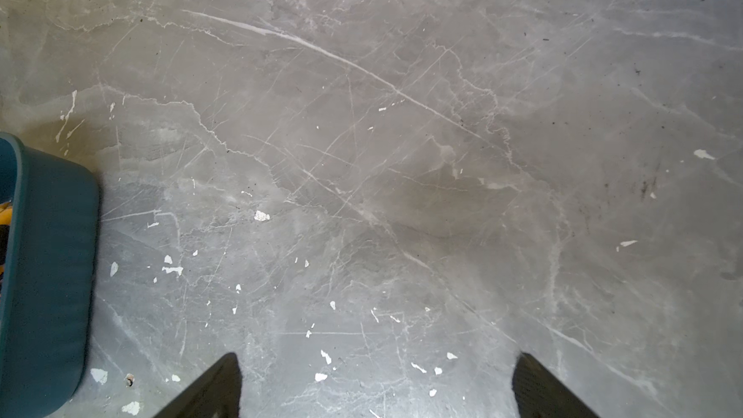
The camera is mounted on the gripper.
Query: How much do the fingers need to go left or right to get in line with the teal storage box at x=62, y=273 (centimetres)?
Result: Left 27.6 cm
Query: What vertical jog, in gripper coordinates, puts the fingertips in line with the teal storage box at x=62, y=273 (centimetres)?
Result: Down 7.4 cm
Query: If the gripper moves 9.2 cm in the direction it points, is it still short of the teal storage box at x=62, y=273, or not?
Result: Yes
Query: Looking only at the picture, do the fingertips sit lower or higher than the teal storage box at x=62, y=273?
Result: Lower
